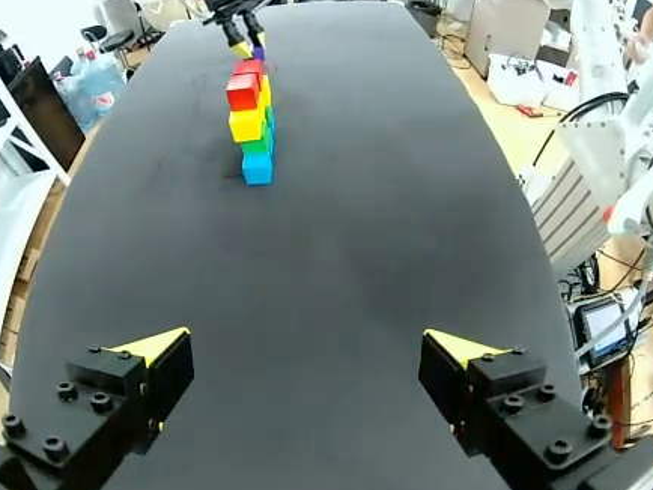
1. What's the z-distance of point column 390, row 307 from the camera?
The depth of point column 390, row 307 is 29.9 centimetres.
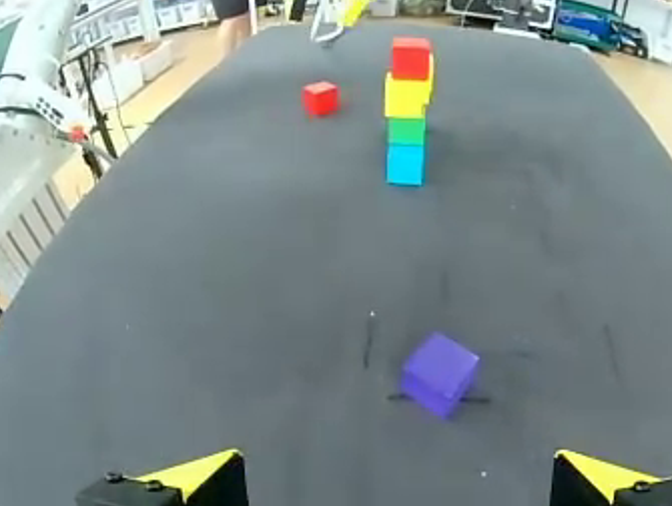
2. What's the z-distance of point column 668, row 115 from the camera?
The depth of point column 668, row 115 is 216.2 centimetres.
